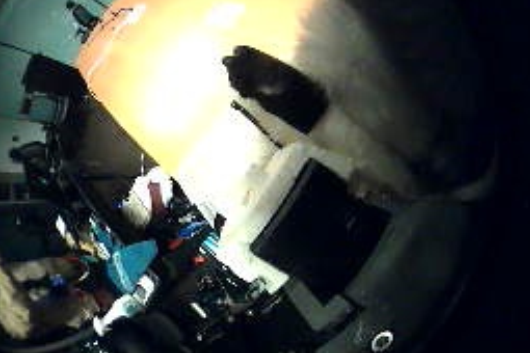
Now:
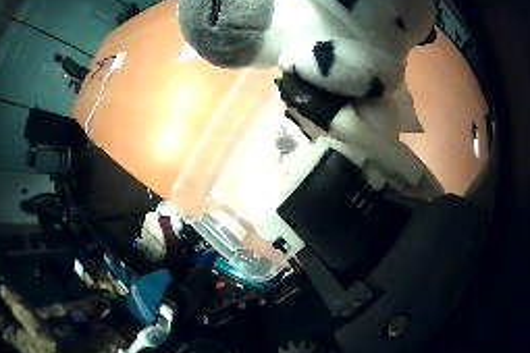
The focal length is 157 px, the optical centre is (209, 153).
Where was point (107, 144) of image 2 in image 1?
[107, 99]
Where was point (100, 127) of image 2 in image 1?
[103, 80]
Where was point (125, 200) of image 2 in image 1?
[116, 158]
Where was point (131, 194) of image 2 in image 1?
[124, 151]
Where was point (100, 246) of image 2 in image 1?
[86, 206]
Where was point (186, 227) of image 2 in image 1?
[175, 197]
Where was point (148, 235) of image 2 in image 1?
[135, 200]
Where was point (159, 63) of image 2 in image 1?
[180, 22]
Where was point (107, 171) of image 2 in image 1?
[101, 127]
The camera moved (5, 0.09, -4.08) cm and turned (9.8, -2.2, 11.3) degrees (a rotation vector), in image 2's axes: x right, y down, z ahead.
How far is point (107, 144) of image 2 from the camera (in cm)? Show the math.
Match in image 1: (107, 99)
Lens distortion: too large to triangulate
Depth ≈ 93.1 cm
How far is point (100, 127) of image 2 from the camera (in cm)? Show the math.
Match in image 1: (103, 80)
Lens distortion: too large to triangulate
Depth ≈ 102.6 cm
